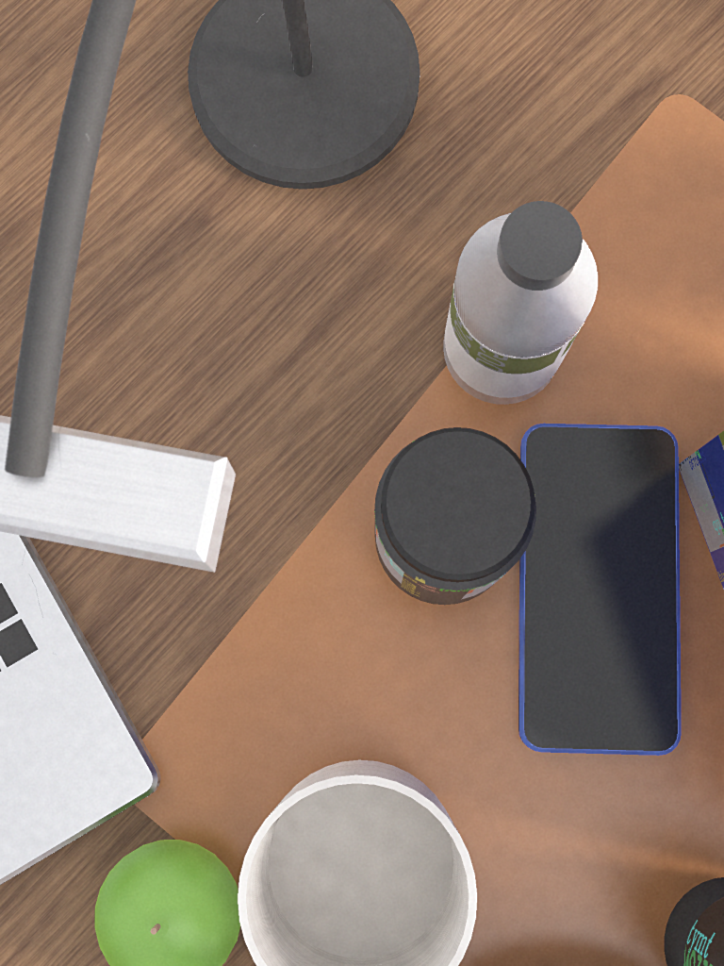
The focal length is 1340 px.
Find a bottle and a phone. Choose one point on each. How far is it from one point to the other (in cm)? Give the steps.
Bottle: at (518, 303), depth ≈ 50.9 cm
Phone: at (600, 591), depth ≈ 61.2 cm
Difference in the image plane ≈ 12.8 cm
Depth difference = 61.2 − 50.9 = 10.3 cm
Total distance = √(difference in the image plane² + depth difference²) = √(12.8² + 10.3²) = 16.4 cm
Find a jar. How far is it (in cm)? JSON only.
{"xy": [452, 515], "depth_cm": 50.6}
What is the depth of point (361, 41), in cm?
64.4
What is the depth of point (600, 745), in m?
0.601
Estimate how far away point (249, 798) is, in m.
0.608
